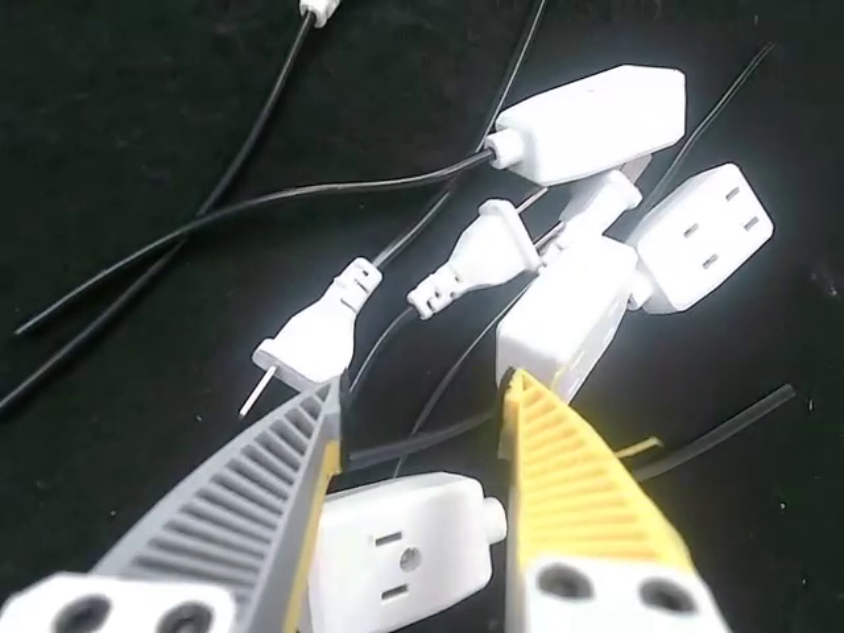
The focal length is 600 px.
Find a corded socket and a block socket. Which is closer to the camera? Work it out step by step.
Corded socket: pixel (594, 125), depth: about 16.7 cm
Block socket: pixel (699, 238), depth: about 18.8 cm
Comparison: 16.7 < 18.8
Closer to the camera: corded socket
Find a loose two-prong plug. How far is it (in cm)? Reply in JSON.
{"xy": [310, 348], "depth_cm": 15.1}
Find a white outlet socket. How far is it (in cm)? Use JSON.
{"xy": [397, 555], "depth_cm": 13.8}
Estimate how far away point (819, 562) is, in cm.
21.9
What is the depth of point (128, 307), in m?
0.149
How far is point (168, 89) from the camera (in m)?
0.157
